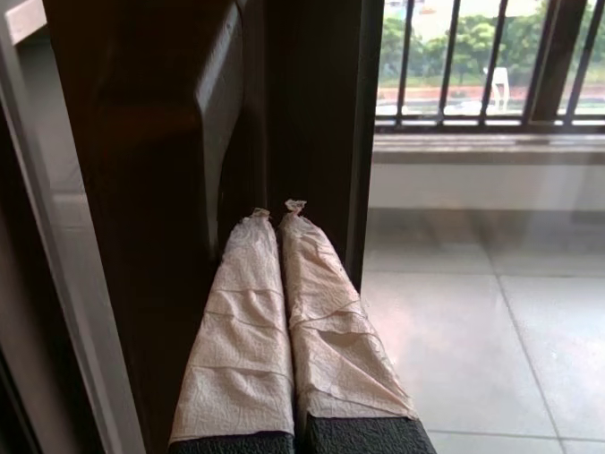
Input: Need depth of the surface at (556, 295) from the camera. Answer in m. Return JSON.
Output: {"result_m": 1.80}
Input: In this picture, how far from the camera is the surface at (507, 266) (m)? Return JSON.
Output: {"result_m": 1.90}
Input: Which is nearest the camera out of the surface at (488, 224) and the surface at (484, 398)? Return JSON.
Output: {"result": "surface at (484, 398)"}
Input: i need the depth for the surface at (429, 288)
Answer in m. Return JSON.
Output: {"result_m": 1.80}
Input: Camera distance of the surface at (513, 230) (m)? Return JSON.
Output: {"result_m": 2.02}
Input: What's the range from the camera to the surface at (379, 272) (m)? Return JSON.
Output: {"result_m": 1.85}
